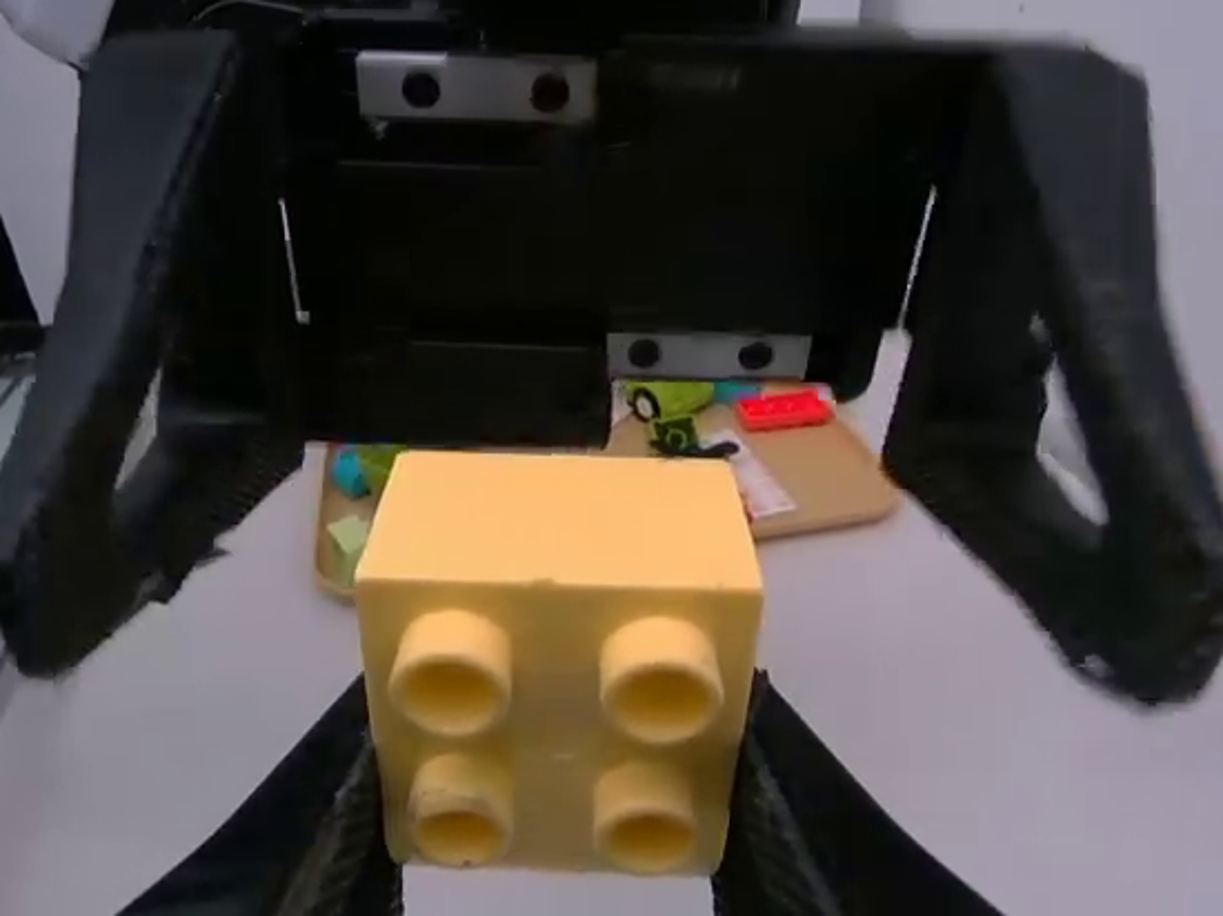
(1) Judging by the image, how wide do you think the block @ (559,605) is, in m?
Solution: 0.031 m.
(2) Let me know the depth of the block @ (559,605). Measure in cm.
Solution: 6.6 cm.
